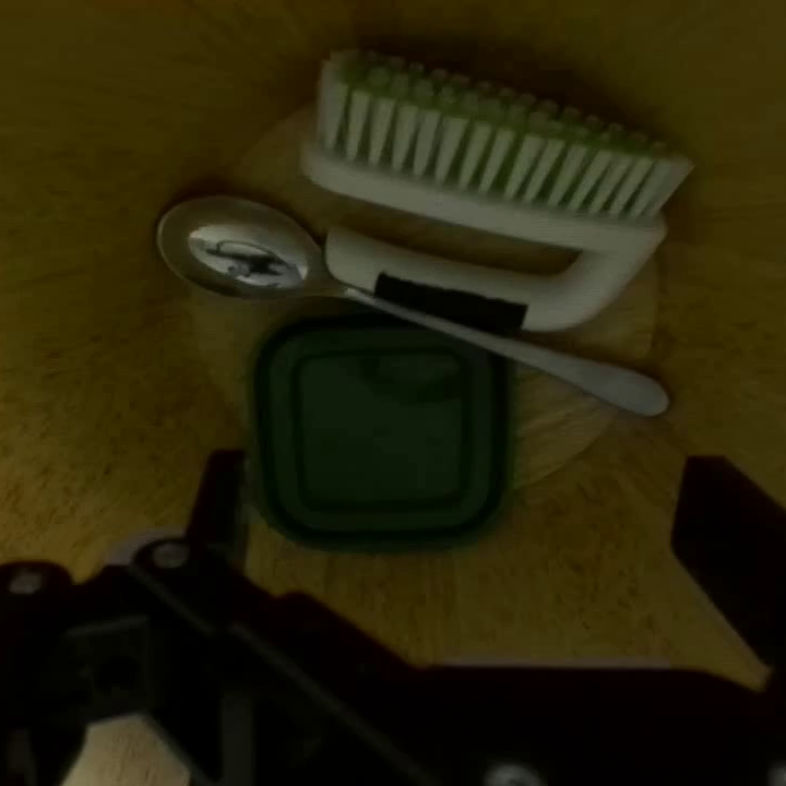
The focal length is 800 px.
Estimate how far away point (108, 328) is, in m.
0.257
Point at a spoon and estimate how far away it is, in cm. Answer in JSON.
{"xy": [260, 257], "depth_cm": 25.7}
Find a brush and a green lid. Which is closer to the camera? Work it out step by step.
Brush: at (478, 190), depth ≈ 22.3 cm
Green lid: at (383, 437), depth ≈ 27.8 cm
Comparison: 22.3 < 27.8
Closer: brush
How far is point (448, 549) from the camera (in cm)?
29.0
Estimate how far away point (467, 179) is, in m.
0.221
